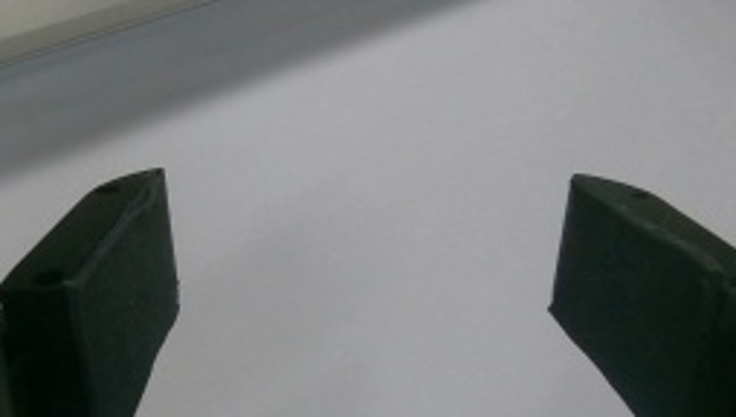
**Question:** Estimate the distance that separates pixel <62, 317> and pixel <288, 380>. I need it in centimeters. Answer in JSON.
**Answer:** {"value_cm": 12.7}

**Question:** Measure how far pixel <418, 340> and pixel <218, 13> are from each other. I need it in centimeters. Answer in JSON.
**Answer:** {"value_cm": 15.9}

**Question:** Kindly provide the distance between pixel <604, 230> and pixel <299, 331>. I need it in centimeters. Answer in JSON.
**Answer:** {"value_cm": 12.2}

**Question:** Along the optical axis, what's the offset from pixel <239, 172> to pixel <218, 13> in centimeters? Answer in JSON.
**Answer:** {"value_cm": 3.8}

